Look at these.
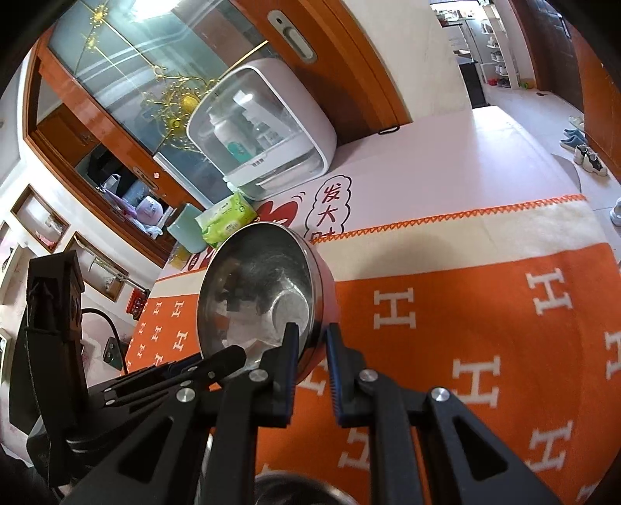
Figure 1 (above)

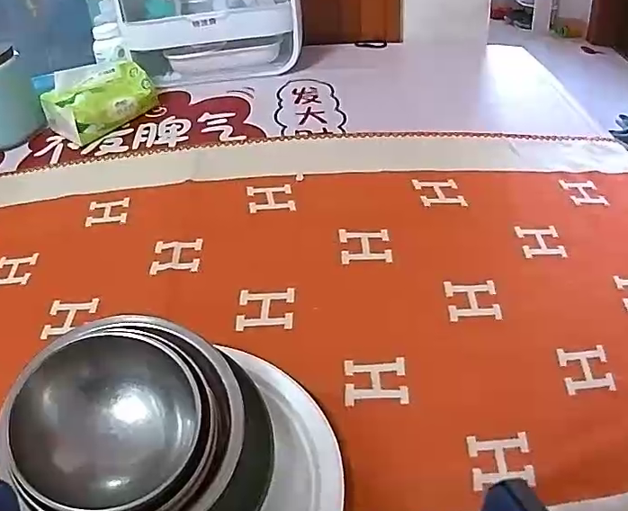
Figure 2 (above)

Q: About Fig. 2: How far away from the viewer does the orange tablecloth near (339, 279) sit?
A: About 47.2 cm.
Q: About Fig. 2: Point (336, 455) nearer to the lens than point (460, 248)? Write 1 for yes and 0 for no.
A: 1
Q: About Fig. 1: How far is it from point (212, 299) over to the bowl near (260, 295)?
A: About 4.3 cm.
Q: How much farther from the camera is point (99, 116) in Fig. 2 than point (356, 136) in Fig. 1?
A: 14.7 cm.
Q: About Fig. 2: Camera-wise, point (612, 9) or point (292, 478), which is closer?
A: Point (292, 478).
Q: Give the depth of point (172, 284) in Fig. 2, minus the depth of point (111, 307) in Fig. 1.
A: -88.8 cm.
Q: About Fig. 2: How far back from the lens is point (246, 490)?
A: About 28.0 cm.
